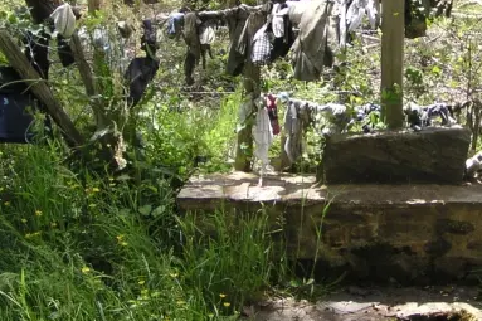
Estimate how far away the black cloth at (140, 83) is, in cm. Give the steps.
Edges: (156, 58), (130, 105)
Real span ≈ 30.5 cm
Apparent span = √((156 − 130)² + (105 − 58)²) = 54 px
Focal length ≈ 970 px
Distance = focal length × real span ÷ apparent span = 970 × 30.5 ÷ 54 = 547.9 cm
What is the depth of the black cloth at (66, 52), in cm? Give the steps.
Edges: (59, 36), (69, 66)
Real span ≈ 18.5 cm
Apparent span = √((69 − 59)² + (66 − 36)²) = 32 px
Distance = focal length × real span ÷ apparent span = 970 × 18.5 ÷ 32 = 560.8 cm
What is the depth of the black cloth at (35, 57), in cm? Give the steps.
Edges: (41, 31), (44, 79)
Real span ≈ 28.3 cm
Apparent span = √((44 − 41)² + (79 − 31)²) = 48 px
Distance = focal length × real span ÷ apparent span = 970 × 28.3 ÷ 48 = 571.9 cm
